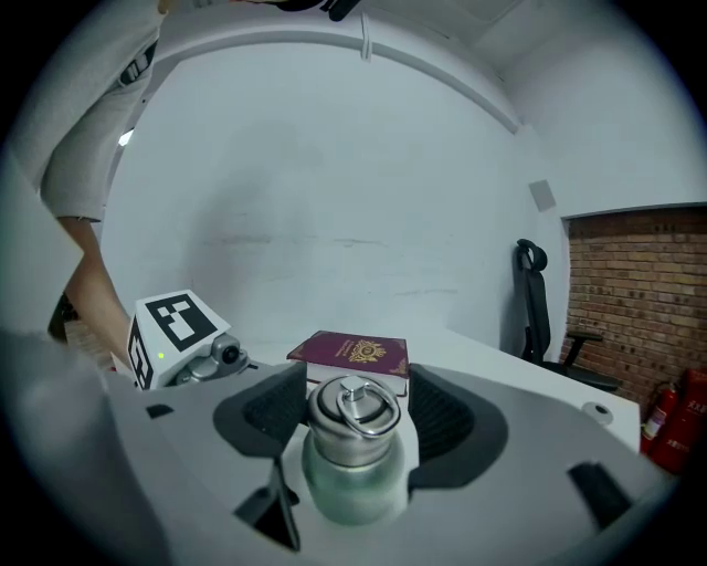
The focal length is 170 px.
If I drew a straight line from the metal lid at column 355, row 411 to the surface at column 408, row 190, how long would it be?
61.8 cm
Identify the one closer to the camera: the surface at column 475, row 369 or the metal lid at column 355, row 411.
the metal lid at column 355, row 411
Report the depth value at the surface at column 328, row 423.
6.8 cm
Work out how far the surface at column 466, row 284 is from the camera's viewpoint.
61.0 cm
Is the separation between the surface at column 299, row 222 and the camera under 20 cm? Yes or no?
no
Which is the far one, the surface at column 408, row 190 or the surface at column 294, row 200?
the surface at column 408, row 190
